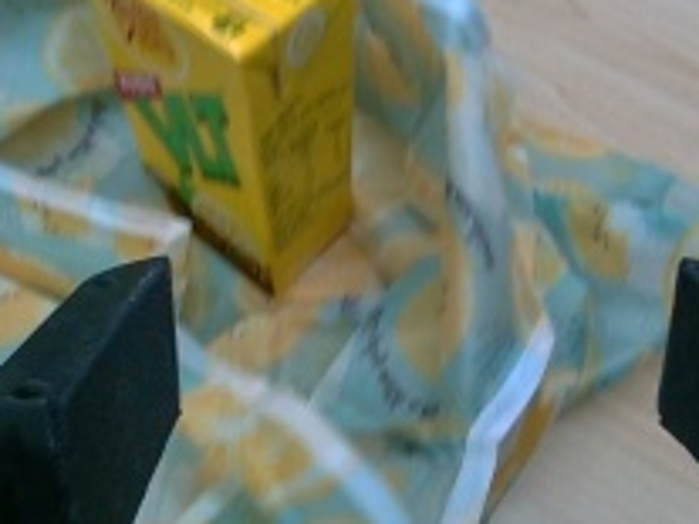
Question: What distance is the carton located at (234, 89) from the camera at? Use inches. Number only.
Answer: 7.0

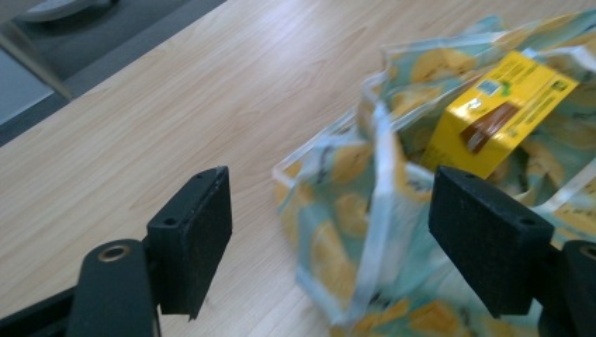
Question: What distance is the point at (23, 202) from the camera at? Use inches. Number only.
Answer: 12.0

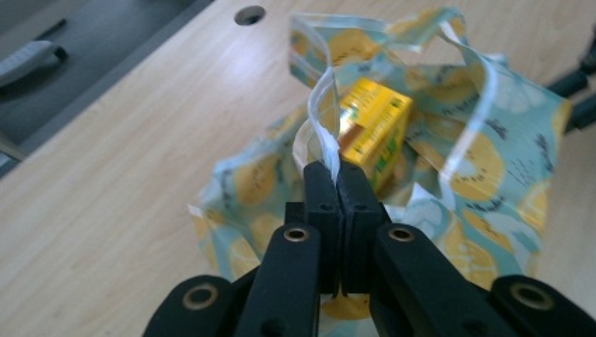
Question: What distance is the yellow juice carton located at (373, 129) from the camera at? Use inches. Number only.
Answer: 7.8

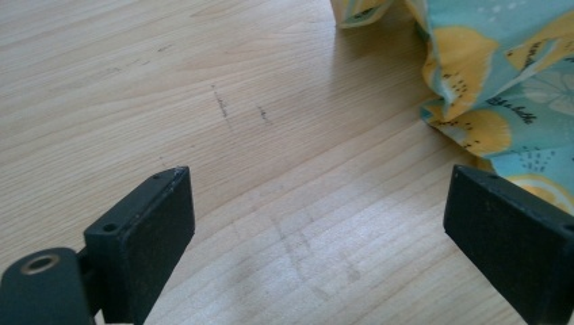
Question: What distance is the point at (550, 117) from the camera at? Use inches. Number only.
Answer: 6.0

